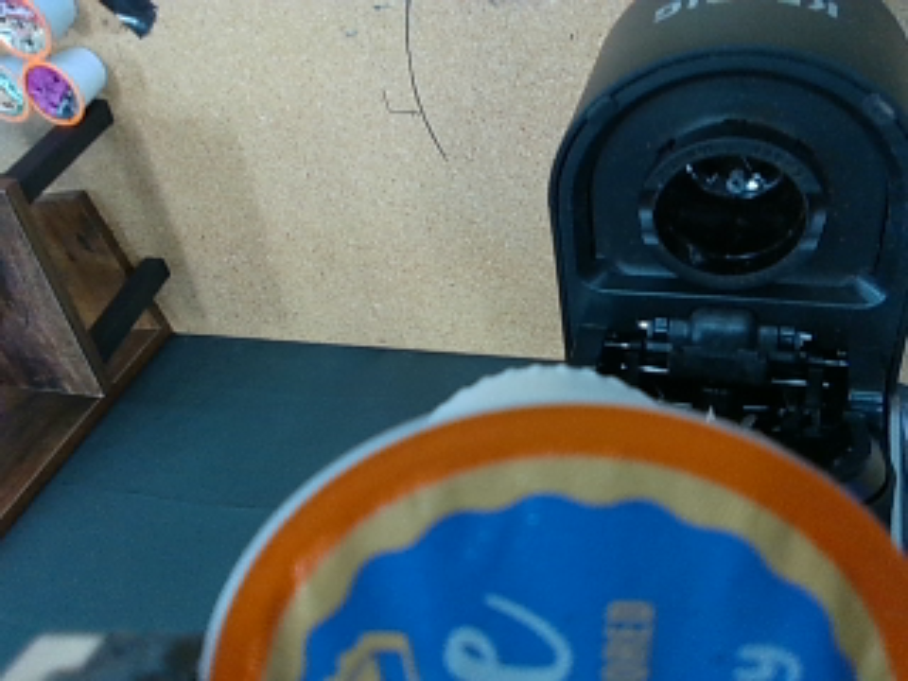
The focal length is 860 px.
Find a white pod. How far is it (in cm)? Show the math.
Position in the image: (63, 83)
Edge pixels: (31, 103), (107, 71)
Apparent span = √((107 − 31)² + (103 − 71)²) = 82 px
Actual span ≈ 6.0 cm
Distance from the camera = focal length × actual span / apparent span = 860 × 6.0 / 82 = 62.9 cm
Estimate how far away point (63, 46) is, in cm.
66.3
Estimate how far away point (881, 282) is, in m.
0.287
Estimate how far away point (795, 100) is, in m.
0.260
